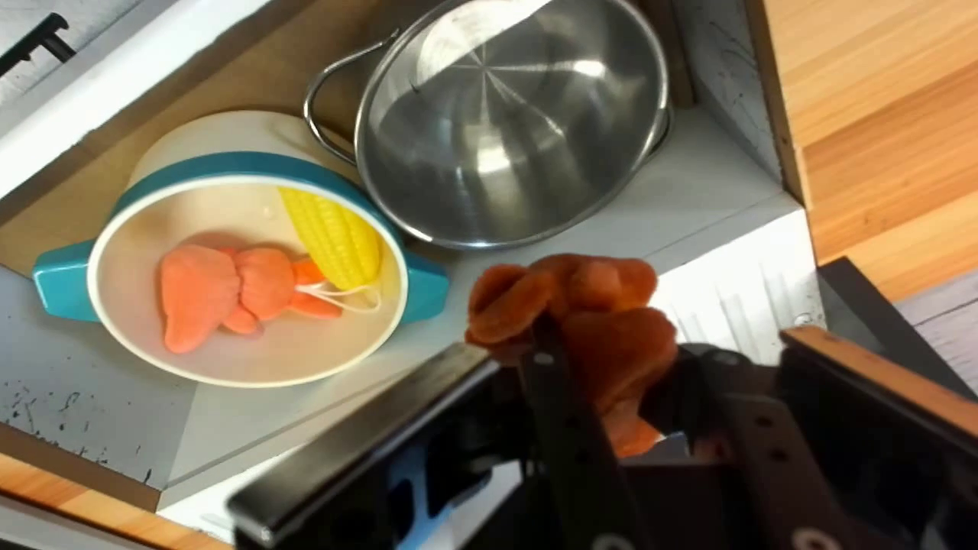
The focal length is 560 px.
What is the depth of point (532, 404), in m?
0.101
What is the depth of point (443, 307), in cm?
26.9
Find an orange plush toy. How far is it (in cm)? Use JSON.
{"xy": [592, 291], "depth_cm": 14.7}
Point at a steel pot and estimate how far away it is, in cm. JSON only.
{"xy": [514, 111], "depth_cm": 23.2}
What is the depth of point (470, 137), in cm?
23.5
